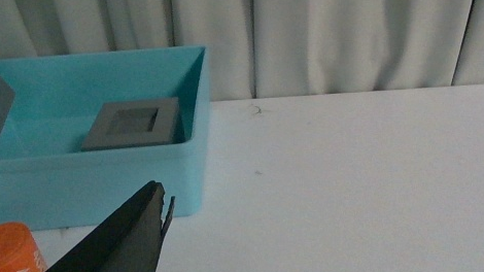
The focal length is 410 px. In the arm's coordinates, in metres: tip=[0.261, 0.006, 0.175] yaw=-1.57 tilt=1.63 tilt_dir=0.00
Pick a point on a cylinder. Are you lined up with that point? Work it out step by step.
Cylinder: at (0, 262)
Where the gripper would land if it went straight down: below the picture
Error right in the picture: about -0.220 m
Error up in the picture: about 0.132 m
Picture right, in the arm's axes = (cos(yaw), sin(yaw)) = (cos(-1.57), sin(-1.57)) = (0.001, -1.000)
Picture up, in the arm's axes = (-sin(yaw), cos(yaw)) = (1.000, 0.001)
Move = error right * picture right + error up * picture up = -0.220 * (0.001, -1.000) + 0.132 * (1.000, 0.001) = (0.132, 0.220) m
New position = tip + move = (0.261, 0.006) + (0.132, 0.220) = (0.393, 0.226) m
Length of the move = sqrt(0.132^2 + 0.220^2) = 0.257 m
Lined up (within 0.02 m)? 0.257 >= 0.02, so no
